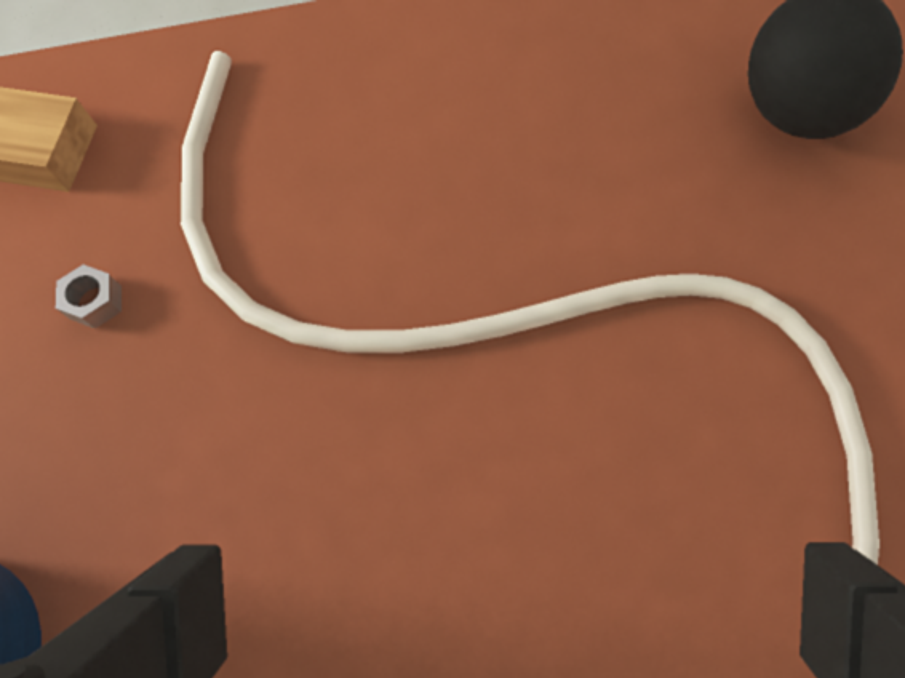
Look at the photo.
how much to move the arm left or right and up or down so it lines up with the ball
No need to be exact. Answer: Jog 92mm to the right and 120mm up.
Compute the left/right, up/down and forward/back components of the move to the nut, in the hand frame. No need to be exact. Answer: The move is 137mm to the left, 55mm up and 114mm forward.
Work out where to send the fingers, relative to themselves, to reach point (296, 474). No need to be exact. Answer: 63mm to the left, 1mm up and 89mm forward in the hand's frame.
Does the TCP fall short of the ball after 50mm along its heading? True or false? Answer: True.
